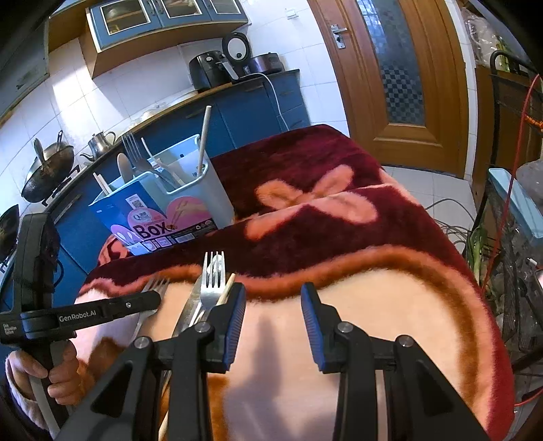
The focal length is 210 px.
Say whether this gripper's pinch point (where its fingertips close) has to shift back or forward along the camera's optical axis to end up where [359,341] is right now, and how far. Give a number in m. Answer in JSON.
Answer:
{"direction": "back", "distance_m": 0.062}

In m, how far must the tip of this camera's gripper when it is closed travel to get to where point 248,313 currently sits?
0.04

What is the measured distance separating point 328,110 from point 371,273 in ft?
4.81

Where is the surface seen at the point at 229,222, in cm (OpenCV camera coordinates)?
(-5.6, -1.7, 26.7)

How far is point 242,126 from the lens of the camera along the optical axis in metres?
0.93

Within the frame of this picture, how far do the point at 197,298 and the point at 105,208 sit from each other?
178 mm

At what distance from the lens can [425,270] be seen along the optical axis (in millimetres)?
123

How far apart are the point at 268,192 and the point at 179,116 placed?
2.178 ft

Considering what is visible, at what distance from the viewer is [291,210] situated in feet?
0.75

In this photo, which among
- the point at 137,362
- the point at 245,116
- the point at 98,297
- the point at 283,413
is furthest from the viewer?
the point at 245,116

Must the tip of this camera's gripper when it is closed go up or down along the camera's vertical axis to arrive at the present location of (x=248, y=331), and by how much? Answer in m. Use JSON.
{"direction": "down", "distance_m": 0.034}

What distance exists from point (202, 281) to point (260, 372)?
0.332 feet

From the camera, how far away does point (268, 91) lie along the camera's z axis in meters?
0.99

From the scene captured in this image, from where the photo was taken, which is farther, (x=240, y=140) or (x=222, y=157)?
(x=240, y=140)

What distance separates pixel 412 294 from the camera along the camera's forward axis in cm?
11.6

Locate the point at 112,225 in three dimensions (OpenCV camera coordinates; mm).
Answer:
(-226, -14, 231)

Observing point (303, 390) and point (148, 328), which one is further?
point (148, 328)

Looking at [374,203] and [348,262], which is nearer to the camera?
[348,262]

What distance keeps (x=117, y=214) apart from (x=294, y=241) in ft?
0.73

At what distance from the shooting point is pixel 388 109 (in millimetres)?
977

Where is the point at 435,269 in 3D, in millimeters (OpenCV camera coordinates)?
(123, 25, 120)

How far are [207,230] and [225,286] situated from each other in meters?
0.10

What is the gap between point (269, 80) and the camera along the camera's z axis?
36.48 inches

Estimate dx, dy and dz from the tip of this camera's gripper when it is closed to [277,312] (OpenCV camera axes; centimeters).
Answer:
(0.3, 2.0, 1.6)

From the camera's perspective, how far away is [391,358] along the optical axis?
6.0 cm

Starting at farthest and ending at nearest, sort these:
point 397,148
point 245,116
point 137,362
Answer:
point 397,148
point 245,116
point 137,362

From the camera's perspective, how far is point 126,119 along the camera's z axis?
842 mm
